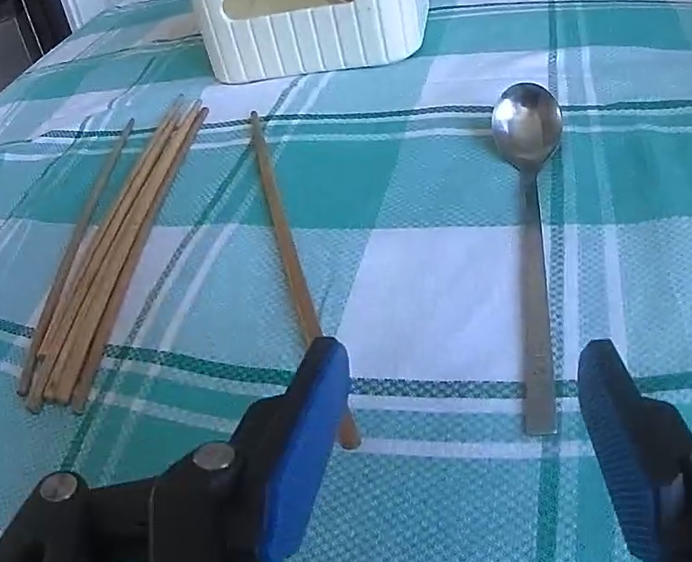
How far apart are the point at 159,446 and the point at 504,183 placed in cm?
18.4

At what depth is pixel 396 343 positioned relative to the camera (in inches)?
7.82

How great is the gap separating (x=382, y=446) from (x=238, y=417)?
0.054 m

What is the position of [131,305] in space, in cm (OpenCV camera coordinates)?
(-10.0, 1.4, 24.3)

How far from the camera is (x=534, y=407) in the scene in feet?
0.547

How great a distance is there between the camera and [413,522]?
5.96 inches

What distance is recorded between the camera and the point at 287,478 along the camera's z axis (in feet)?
0.276

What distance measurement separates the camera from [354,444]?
6.82 inches

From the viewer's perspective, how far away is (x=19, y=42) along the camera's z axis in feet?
3.053

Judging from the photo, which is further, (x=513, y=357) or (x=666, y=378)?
(x=513, y=357)

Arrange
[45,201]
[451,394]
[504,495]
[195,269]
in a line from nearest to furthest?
1. [504,495]
2. [451,394]
3. [195,269]
4. [45,201]

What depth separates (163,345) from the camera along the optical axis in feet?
0.729

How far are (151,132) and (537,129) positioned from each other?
26.0cm

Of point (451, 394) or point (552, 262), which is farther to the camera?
point (552, 262)

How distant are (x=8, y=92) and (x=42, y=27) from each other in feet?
1.551

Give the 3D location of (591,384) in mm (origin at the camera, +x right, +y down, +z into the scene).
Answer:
(48, 22, 101)

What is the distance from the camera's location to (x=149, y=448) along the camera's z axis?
0.189m

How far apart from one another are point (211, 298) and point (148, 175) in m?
0.123

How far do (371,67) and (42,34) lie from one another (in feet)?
2.903

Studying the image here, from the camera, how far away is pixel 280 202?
26.7 cm

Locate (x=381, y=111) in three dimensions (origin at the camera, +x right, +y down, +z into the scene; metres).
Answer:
(0.019, -0.099, 0.312)

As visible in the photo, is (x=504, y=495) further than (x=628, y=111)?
No

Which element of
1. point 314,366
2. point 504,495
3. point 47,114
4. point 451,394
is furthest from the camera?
point 47,114
